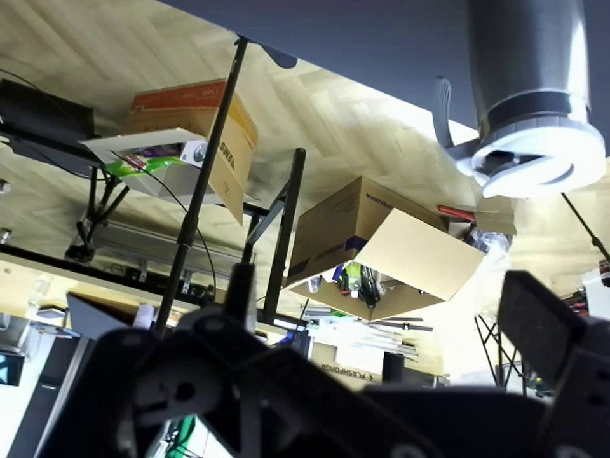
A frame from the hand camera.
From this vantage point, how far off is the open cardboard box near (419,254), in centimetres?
The z-distance from the camera to the open cardboard box near (419,254) is 192.7 cm.
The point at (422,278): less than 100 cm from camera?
nope
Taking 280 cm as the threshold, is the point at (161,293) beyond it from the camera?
nope
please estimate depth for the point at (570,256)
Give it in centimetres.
In this image, the depth of the point at (570,256) is roughly 245.7 cm.
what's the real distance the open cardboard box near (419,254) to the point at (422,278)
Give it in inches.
The distance from the open cardboard box near (419,254) to the point at (422,278) is 4.8 in.
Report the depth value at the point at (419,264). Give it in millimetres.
The distance from the camera to the point at (419,264) is 1947 mm.
